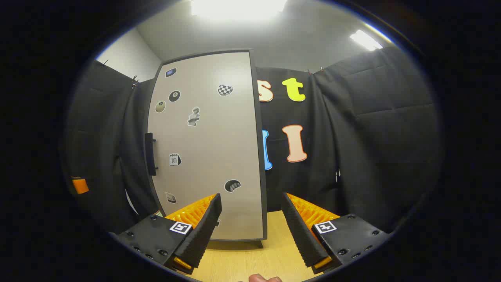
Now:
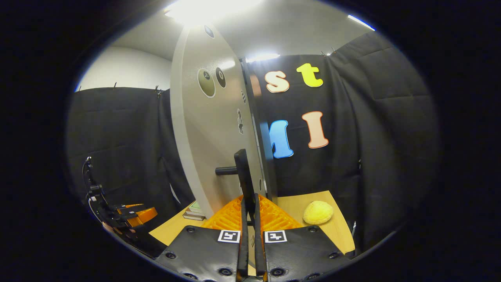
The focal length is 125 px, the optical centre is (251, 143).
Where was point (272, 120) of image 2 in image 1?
hidden
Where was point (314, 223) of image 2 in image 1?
hidden
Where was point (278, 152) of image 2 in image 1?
hidden
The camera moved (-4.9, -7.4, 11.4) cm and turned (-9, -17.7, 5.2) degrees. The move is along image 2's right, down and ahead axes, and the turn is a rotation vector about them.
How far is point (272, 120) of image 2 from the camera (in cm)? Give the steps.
Match in image 1: hidden, so can't triangulate
Depth: about 88.2 cm
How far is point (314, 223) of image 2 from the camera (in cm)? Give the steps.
Match in image 1: hidden, so can't triangulate
Depth: about 46.9 cm
